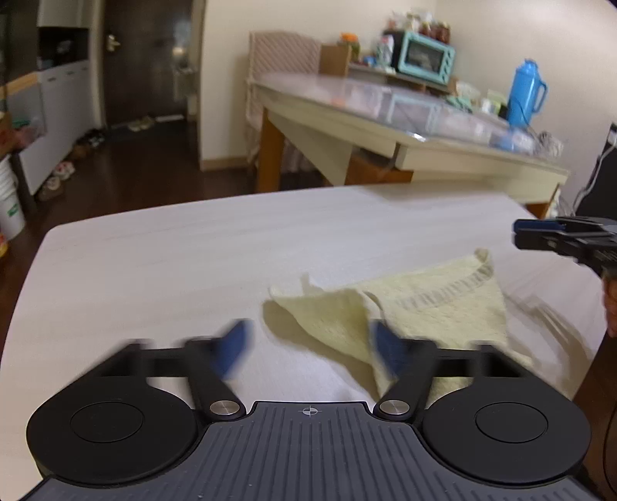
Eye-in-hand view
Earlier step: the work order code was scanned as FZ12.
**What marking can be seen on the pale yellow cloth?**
A woven-looking band

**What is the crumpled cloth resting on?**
The cloth is lying on the white table.

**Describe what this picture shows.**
A gripper's black jaws point at a crumpled pale cloth in a room, with another gripper at the right edge and furniture and a blue jug in the background.

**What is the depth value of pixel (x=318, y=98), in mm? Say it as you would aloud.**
four hundred eighty millimetres

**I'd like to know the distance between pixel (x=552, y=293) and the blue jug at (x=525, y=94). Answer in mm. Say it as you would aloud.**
one thousand fourteen millimetres

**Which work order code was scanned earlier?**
FZ12

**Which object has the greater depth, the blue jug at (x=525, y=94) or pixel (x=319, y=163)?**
the blue jug at (x=525, y=94)

